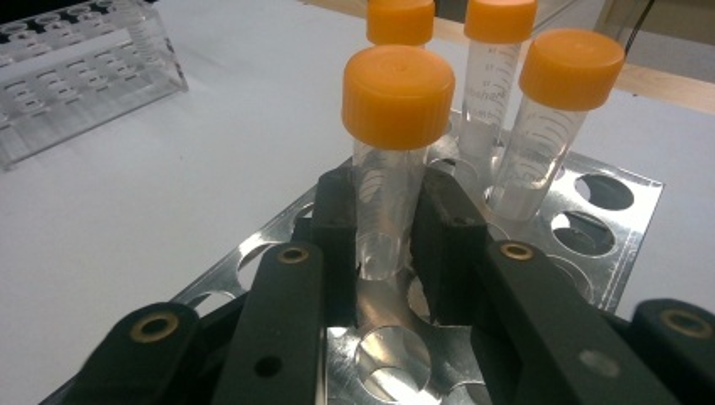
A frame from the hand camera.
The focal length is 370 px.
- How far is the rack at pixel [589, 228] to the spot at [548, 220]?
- ~1.2 centimeters
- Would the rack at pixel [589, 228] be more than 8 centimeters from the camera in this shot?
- Yes
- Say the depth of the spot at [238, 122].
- ~30.4 centimeters
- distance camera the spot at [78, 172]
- ~26.7 centimeters
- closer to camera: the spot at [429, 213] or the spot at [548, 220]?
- The spot at [429, 213]
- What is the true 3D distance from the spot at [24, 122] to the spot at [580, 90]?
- ~35.4 centimeters
